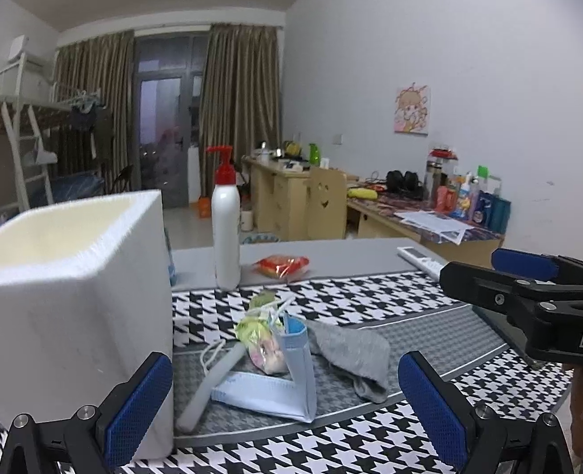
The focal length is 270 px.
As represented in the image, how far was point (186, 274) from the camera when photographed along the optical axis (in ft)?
1.355

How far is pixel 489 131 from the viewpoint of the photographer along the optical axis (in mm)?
917

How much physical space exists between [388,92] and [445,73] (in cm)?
49.7

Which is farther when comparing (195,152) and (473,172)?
(195,152)

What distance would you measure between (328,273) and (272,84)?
366.5 centimetres

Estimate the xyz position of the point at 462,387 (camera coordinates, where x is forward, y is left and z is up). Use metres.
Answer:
(0.216, -0.185, -0.152)

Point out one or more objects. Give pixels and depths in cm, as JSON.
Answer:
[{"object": "white foam box", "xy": [56, 302], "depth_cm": 8.0}, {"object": "red snack pack", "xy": [283, 265], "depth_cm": 41.7}, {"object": "small green-and-pink packet", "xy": [260, 338], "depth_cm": 25.6}, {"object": "folded blue face mask", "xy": [283, 387], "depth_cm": 21.5}, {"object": "crumpled grey cloth", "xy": [354, 356], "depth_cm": 23.2}, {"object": "white pump bottle", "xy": [226, 227], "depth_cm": 34.6}]

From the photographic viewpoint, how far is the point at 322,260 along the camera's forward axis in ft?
1.620

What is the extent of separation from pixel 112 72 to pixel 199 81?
4.033 feet

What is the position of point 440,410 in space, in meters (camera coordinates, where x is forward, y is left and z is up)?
(0.062, -0.047, -0.051)

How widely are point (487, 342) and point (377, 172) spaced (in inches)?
63.48

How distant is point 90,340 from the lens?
9.1cm

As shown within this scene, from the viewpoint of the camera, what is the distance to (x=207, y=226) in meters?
2.956

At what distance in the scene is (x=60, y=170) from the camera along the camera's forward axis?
263.6 cm

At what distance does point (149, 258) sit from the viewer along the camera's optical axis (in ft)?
0.583

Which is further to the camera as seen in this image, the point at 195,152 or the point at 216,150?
the point at 195,152

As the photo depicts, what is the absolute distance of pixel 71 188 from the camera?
237.0 centimetres

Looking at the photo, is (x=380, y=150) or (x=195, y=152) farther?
(x=195, y=152)
